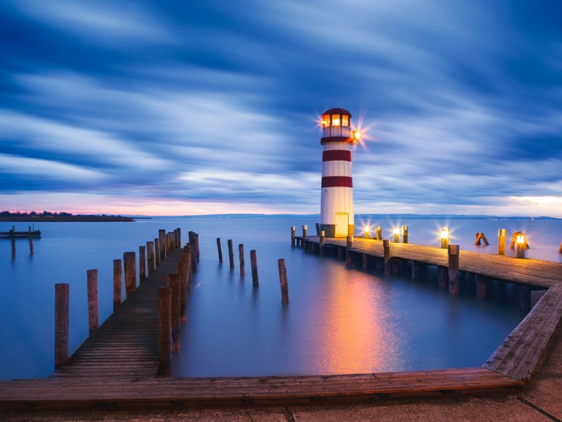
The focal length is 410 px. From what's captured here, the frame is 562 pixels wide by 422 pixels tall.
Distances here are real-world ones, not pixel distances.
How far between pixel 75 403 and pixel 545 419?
3.84 metres

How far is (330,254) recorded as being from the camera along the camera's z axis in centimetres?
2622

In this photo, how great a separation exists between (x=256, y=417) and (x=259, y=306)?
990 cm

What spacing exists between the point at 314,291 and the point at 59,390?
12.6 m

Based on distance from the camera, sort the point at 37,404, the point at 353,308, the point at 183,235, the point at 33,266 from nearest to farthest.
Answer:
the point at 37,404 → the point at 353,308 → the point at 33,266 → the point at 183,235

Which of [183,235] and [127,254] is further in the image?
[183,235]

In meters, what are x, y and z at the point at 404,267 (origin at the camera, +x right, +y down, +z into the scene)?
(5.76, 2.66, 19.33)

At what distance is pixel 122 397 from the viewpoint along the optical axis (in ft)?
11.4

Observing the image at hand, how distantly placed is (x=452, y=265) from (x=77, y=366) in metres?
10.9

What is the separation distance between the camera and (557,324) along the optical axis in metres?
5.76

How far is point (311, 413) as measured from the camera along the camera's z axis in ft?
11.3

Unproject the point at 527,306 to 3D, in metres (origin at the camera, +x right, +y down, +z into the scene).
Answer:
(6.45, 2.50, 10.78)

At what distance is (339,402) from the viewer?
11.7 ft

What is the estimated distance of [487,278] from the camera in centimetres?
1243

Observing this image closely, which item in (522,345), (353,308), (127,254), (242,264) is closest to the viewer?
(522,345)

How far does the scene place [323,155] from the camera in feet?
84.3

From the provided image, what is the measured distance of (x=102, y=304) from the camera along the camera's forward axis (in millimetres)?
14212

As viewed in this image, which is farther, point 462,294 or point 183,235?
point 183,235

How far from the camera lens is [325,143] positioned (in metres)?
25.5

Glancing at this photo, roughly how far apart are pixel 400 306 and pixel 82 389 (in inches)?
425

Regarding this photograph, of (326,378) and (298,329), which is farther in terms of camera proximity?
(298,329)

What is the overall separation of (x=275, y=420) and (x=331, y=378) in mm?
801

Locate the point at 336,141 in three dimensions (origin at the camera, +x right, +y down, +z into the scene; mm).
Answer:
(3392, -4229, 25202)
